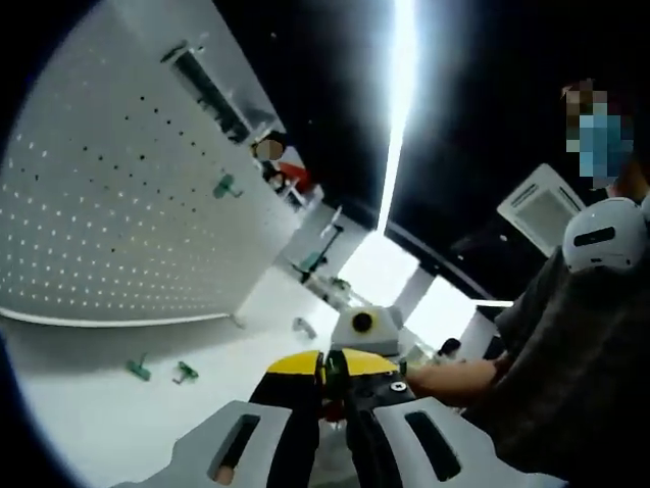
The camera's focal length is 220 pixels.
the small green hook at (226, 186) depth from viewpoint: 32 centimetres
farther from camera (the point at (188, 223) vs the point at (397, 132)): The point at (397, 132)
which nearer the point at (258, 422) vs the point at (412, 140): The point at (258, 422)
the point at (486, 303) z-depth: 417 centimetres
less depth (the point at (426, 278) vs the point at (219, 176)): The point at (219, 176)
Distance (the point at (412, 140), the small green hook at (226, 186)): 281 centimetres
